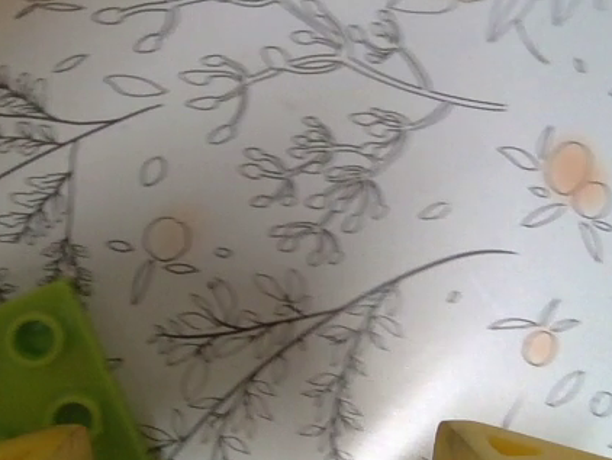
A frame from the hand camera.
[request] Which lies at a shorter distance from the camera: the green brick at <2, 372> or the surface at <392, 405>?
Options: the green brick at <2, 372> | the surface at <392, 405>
[reply] the green brick at <2, 372>
[request] Is the surface at <87, 286> more than 0.2 m from where the picture was taken?
Options: Yes | No
[reply] No
[request] 0.23 m: is the surface at <79, 95> farther than that from the camera?
Options: Yes | No
[reply] No
[request] Determine the distance from the green brick at <2, 372> to the surface at <392, 405>.
Options: 0.081 m | 0.042 m
[reply] 0.081 m
[request] distance from camera to the surface at <126, 215>?
Options: 0.241 m | 0.526 m | 0.110 m | 1.148 m
[reply] 0.110 m
[request] Could you estimate how far the surface at <129, 9> is from the camera?
Options: 0.110 m | 0.070 m
[reply] 0.110 m
[request] Distance from camera to the surface at <160, 414>: does it exceed 0.2 m?
Options: No | Yes
[reply] No
[request] How far away does the surface at <196, 227> sit from the point where this was shot?
Options: 0.239 m | 0.114 m
[reply] 0.114 m
